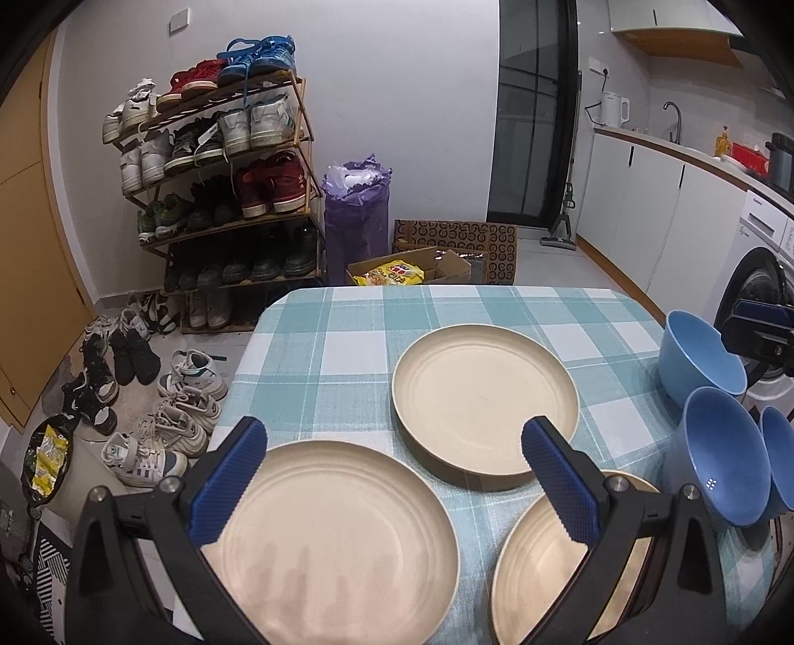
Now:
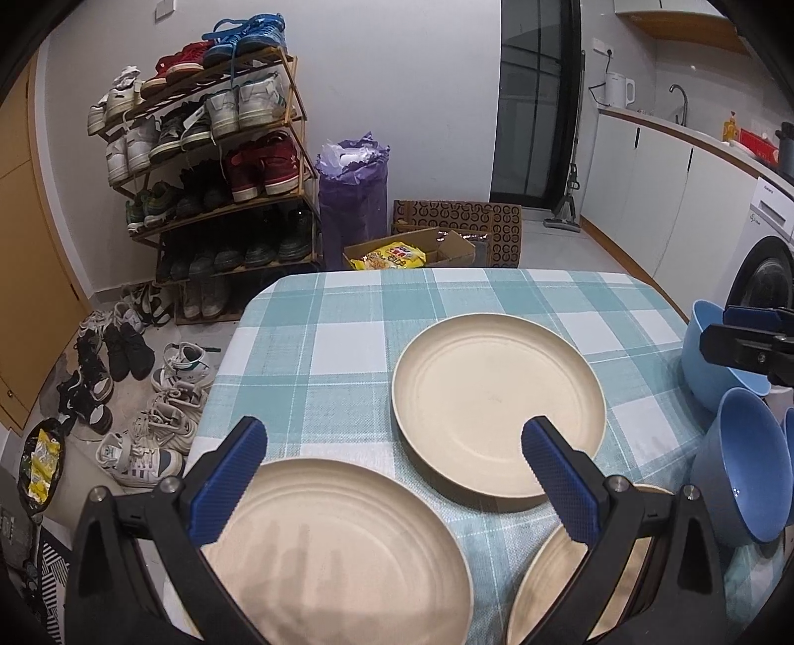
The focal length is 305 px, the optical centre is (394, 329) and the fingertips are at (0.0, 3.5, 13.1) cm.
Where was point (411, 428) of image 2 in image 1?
[408, 418]
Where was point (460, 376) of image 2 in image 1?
[451, 377]
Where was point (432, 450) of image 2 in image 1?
[427, 437]
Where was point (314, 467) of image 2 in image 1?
[324, 449]
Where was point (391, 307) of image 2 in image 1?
[391, 319]
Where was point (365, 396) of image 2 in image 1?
[368, 393]
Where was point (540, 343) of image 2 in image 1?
[523, 350]
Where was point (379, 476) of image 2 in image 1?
[381, 455]
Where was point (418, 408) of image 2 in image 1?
[414, 403]
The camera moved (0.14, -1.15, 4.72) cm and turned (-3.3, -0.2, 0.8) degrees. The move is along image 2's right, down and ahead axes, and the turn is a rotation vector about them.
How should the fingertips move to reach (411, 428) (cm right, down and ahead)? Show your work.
In image 1: (408, 418)
Lens distortion: small
Corrected for the turn = (408, 418) rotated by (3.3, 0.2, -0.8) degrees = (410, 399)
Parallax in y = 399 - 428 = -29 px
Pixels from centre = 399 - 329 = 70 px
Depth = (focal length * move down - pixels from centre * move ahead) / parallax = (305 * (-1.15) - 70 * 4.72) / (-29) = (-350.75 - 330.4) / (-29) = -681.15 / (-29) = 23.5 cm
Right of the camera: about 1.3 cm
Down from the camera: about 7.9 cm
Offset = (right, down, depth) - fingertips = (1.3, 7.9, 23.5) - (0.0, 3.5, 13.1) = (1.3, 4.4, 10.4) cm
Is that point where the fingertips would close? no
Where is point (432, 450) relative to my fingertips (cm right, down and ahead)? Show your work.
In image 1: (427, 437)
Lens distortion: small
Corrected for the turn = (427, 437) rotated by (3.3, 0.2, -0.8) degrees = (429, 417)
Parallax in y = 417 - 450 = -33 px
Pixels from centre = 417 - 329 = 88 px
Depth = (focal length * move down - pixels from centre * move ahead) / parallax = (305 * (-1.15) - 88 * 4.72) / (-33) = (-350.75 - 415.36) / (-33) = -766.11 / (-33) = 23.2 cm
Right of the camera: about 3.1 cm
Down from the camera: about 9.8 cm
Offset = (right, down, depth) - fingertips = (3.1, 9.8, 23.2) - (0.0, 3.5, 13.1) = (3.1, 6.3, 10.1) cm
Is that point where the fingertips would close? no
